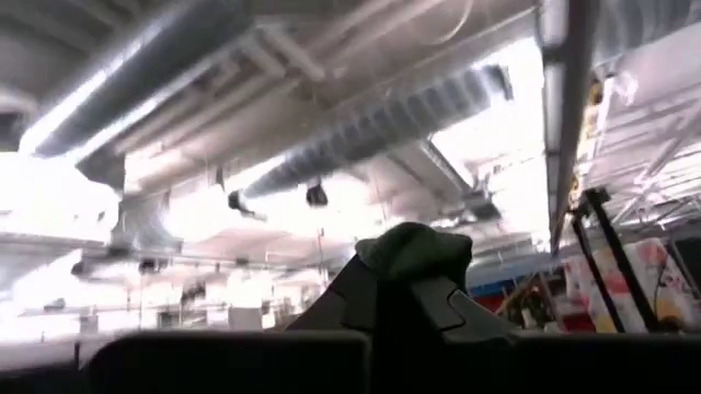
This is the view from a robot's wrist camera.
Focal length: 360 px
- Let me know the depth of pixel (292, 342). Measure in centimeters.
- 3.6 cm.
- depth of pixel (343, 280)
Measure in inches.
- About 3.0 in from the camera.
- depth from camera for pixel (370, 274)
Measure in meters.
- The depth is 0.082 m.
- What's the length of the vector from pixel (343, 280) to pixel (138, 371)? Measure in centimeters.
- Somewhere around 4.6 cm.
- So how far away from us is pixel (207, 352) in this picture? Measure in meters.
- 0.035 m.
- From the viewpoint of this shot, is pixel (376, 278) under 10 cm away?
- yes
